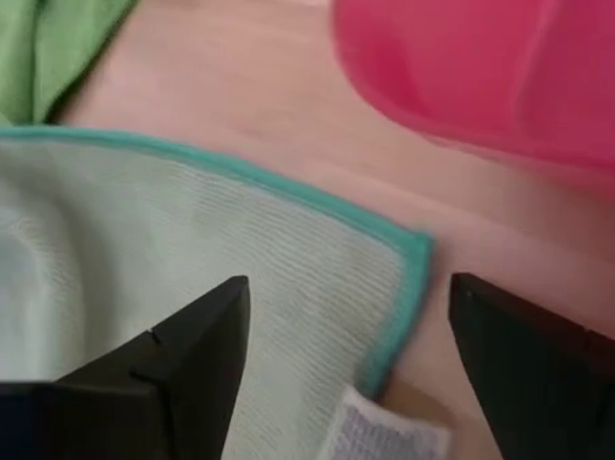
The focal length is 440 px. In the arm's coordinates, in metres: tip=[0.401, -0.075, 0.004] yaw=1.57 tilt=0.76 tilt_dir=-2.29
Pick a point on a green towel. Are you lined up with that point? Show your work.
Green towel: at (21, 23)
Where the gripper would land if it went straight down: (373, 290)
Error right in the image ≈ -0.197 m
Error up in the image ≈ 0.135 m
Image right, in the arm's axes = (cos(yaw), sin(yaw)) = (cos(1.57), sin(1.57)) = (0.001, 1.000)
Image up, in the arm's axes = (-sin(yaw), cos(yaw)) = (-1.000, 0.001)
Move = error right × image right + error up × image up = -0.197 × (0.001, 1.000) + 0.135 × (-1.000, 0.001) = (-0.135, -0.197) m
Goal = tip + move = (0.401, -0.075) + (-0.135, -0.197) = (0.266, -0.272) m
Distance to move = √((-0.135)² + (-0.197)²) = 0.239 m
Lined up (within 0.02 m)? 0.239 ≥ 0.02, so no
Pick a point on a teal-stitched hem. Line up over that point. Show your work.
Teal-stitched hem: at (412, 243)
Where the gripper would land if it went straight down: (373, 290)
Error right in the image ≈ 0.011 m
Error up in the image ≈ 0.012 m
Image right, in the arm's axes = (cos(yaw), sin(yaw)) = (cos(1.57), sin(1.57)) = (0.001, 1.000)
Image up, in the arm's axes = (-sin(yaw), cos(yaw)) = (-1.000, 0.001)
Move = error right × image right + error up × image up = 0.011 × (0.001, 1.000) + 0.012 × (-1.000, 0.001) = (-0.012, 0.011) m
Goal = tip + move = (0.401, -0.075) + (-0.012, 0.011) = (0.389, -0.064) m
Distance to move = √((-0.012)² + 0.011²) = 0.016 m
Lined up before the move (within 0.02 m)? 0.016 < 0.02, so yes
